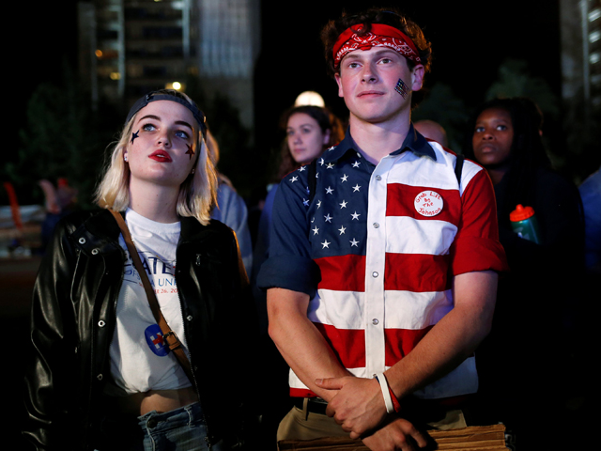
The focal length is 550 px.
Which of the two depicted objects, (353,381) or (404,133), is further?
(404,133)

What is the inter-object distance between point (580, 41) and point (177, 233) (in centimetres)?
7178

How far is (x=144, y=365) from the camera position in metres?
2.19

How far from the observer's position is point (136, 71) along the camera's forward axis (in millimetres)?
68739

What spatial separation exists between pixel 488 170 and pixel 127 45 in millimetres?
72944

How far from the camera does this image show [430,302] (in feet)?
6.44

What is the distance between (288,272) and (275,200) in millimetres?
350

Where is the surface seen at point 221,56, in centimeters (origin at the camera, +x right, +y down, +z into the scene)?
(-969, -2057, 6691)

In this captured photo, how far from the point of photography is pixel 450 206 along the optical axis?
205 centimetres

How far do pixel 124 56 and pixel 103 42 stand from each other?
3.61 meters

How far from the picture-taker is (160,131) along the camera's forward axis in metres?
2.58

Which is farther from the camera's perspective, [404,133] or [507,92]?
[507,92]

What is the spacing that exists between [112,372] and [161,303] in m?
0.34

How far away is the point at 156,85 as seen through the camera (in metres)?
66.5

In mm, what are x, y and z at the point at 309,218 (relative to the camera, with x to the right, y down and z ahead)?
(34, -27, 2137)

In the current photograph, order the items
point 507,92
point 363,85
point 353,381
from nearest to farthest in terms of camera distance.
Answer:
point 353,381 < point 363,85 < point 507,92

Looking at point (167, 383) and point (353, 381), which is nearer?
point (353, 381)

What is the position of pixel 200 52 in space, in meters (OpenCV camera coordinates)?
(-12.43, -21.52, 68.01)

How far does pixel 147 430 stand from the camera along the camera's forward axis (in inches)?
84.7

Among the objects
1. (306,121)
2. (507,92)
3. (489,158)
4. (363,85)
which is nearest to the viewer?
(363,85)

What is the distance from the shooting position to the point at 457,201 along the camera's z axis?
2.07m

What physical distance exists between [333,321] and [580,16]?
72.9m

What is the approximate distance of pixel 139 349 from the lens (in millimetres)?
2212
